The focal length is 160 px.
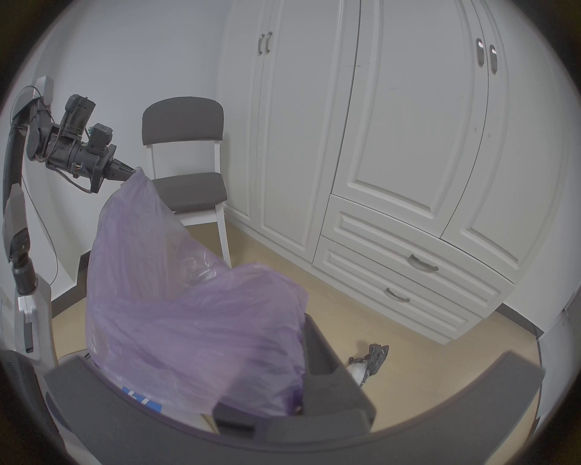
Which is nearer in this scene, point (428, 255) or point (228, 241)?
point (428, 255)

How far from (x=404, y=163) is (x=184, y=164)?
1.238 m

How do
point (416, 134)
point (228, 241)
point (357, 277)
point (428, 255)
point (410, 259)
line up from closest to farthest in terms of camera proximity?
point (416, 134) < point (428, 255) < point (410, 259) < point (357, 277) < point (228, 241)

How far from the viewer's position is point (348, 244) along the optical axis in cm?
59.3

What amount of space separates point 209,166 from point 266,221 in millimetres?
699

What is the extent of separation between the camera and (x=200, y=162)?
1.000 meters

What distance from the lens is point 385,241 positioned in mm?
491

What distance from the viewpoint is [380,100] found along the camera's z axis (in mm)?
325

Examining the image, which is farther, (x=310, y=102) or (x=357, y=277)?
(x=357, y=277)

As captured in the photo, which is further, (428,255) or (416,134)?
(428,255)

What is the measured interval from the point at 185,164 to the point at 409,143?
124.7cm

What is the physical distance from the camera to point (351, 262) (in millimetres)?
617

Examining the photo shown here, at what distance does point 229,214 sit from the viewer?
1082 mm

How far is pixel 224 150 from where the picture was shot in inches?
32.42

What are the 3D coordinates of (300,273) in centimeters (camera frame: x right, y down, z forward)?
(5.5, 21.1, 81.6)

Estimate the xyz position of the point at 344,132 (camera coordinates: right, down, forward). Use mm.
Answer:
(174, -322, 433)

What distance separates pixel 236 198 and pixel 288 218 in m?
0.406

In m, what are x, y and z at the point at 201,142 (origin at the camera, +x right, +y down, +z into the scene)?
(-0.631, -0.644, 0.927)

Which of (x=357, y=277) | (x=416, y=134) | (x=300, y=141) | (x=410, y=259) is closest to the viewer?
(x=416, y=134)

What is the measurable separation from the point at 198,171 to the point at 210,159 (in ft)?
0.391

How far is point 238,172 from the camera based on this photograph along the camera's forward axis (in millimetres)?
826

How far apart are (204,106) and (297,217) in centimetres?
67.5

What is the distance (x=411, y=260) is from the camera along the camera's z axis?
45.3cm
